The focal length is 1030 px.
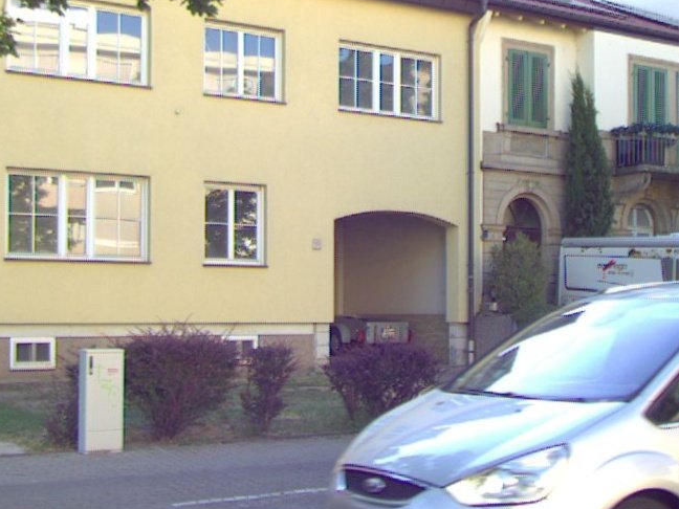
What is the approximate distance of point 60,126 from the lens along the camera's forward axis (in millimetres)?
18006

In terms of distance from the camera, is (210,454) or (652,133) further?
(652,133)

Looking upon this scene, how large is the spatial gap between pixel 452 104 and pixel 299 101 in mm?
3839

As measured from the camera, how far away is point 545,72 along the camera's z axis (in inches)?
946

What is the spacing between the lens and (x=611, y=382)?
5429 millimetres

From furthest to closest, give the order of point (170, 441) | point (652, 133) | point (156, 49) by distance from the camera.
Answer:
1. point (652, 133)
2. point (156, 49)
3. point (170, 441)

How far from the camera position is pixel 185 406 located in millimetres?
11526

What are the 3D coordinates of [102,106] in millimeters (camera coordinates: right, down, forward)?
(-4228, -2534, 18382)

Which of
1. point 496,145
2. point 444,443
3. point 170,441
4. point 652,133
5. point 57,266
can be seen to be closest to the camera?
point 444,443

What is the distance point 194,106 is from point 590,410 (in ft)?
50.2

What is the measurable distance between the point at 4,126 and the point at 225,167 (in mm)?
4122

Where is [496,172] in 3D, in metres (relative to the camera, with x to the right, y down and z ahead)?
(3.48, -1.76, 23.17)

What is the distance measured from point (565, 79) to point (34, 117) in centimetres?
1247

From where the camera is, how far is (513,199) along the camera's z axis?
983 inches

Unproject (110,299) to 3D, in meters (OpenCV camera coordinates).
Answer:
(-4.10, 0.77, 18.33)

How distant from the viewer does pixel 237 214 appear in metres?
19.9

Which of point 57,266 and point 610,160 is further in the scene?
point 610,160

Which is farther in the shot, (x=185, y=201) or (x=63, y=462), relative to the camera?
(x=185, y=201)

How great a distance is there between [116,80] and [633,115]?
11.7 m

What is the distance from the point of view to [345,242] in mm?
26859

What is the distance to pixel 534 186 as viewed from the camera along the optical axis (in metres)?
23.8

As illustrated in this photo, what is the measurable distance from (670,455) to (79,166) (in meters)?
15.1

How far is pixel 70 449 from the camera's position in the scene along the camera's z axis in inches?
392
